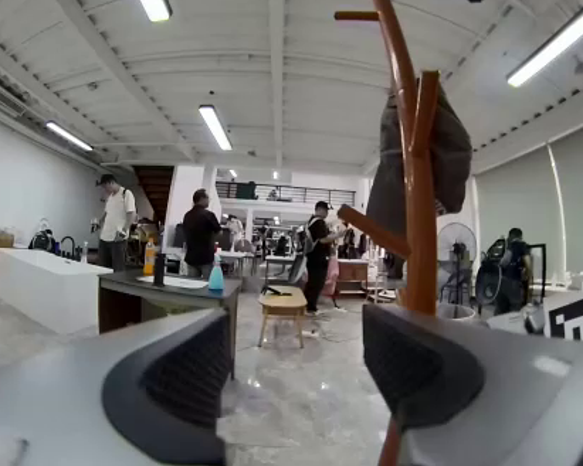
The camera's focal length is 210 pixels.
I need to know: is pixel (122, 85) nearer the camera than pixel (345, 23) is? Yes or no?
No
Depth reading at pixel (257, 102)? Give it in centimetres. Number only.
243
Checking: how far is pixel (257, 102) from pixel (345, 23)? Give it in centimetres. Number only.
149
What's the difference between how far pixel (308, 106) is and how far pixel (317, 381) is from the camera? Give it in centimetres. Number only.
99
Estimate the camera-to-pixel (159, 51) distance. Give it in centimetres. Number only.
152
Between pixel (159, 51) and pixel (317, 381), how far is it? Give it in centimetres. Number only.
334
